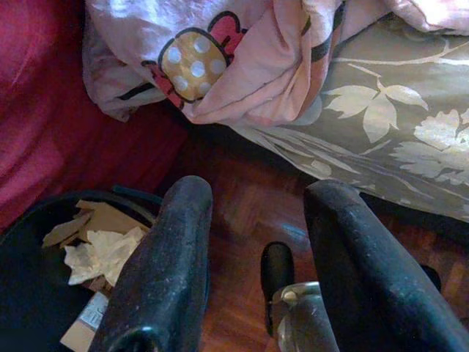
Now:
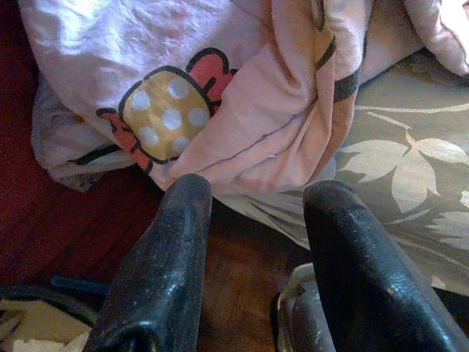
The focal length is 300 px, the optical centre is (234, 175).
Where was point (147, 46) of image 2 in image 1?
[177, 9]
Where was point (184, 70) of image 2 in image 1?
[206, 30]
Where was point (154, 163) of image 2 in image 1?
[185, 103]
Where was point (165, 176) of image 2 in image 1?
[193, 112]
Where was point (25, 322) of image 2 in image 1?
[94, 217]
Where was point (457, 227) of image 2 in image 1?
[413, 154]
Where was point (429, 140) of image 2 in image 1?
[395, 86]
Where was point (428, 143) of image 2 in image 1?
[393, 89]
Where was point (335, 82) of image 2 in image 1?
[312, 48]
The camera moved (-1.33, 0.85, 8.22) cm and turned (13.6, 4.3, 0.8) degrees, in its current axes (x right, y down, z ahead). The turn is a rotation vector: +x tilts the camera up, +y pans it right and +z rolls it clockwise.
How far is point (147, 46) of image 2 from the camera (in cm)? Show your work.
Same point in image 1: (177, 9)
Lens distortion: small
Without the rotation = (177, 9) rotated by (-13.6, -4.3, -0.8) degrees = (158, 92)
Disparity in y = 92 − 46 = 46 px
Pixels from centre = 92 − 175 = -83 px
Depth = (focal length × move down − pixels from centre × move ahead) ÷ disparity = (300 × 0.85 − (-83) × 8.22) ÷ 46 = (255 − (-682.26)) ÷ 46 = 937.26 ÷ 46 = 20.4 cm
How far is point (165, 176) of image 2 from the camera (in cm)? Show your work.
Same point in image 1: (193, 112)
Lens distortion: small
Without the rotation = (193, 112) rotated by (-13.6, -4.3, -0.8) degrees = (170, 185)
Disparity in y = 185 − 176 = 9 px, too small to triangulate
Estimated depth ≈ 23.2 cm
